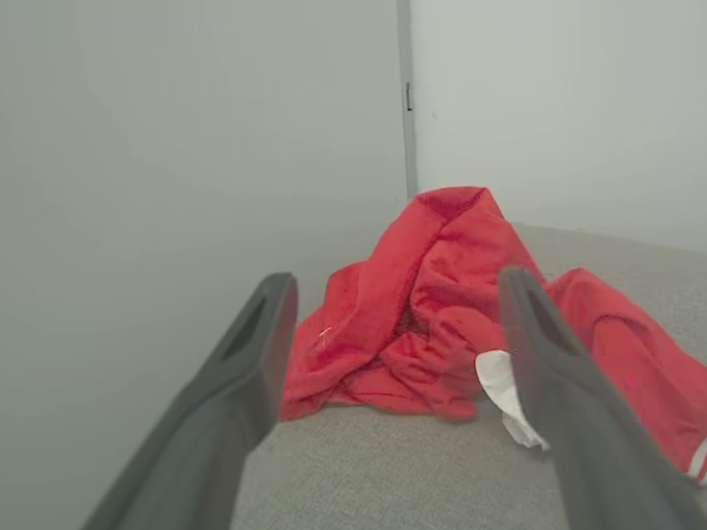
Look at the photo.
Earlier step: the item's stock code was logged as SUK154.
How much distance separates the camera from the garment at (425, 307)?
31.8 cm.
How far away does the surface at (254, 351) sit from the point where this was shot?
8.6 cm.
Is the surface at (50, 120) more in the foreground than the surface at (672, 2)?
Yes.
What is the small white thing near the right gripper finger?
It looks like a fabric tag
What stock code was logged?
SUK154
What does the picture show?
A crumpled red cloth with a small white tag lies on a grey surface against pale walls, with two dark gripper fingers in the foreground.
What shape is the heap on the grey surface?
An irregular, crumpled mound
